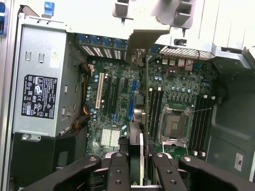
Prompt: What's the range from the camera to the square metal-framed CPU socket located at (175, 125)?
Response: That's 39.6 centimeters.

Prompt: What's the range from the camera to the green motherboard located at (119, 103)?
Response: That's 39.0 centimeters.

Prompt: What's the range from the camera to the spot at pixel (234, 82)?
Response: That's 33.5 centimeters.

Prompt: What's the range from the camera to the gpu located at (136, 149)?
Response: That's 12.0 centimeters.

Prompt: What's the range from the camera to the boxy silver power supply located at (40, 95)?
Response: That's 24.0 centimeters.

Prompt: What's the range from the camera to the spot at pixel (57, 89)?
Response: That's 24.1 centimeters.

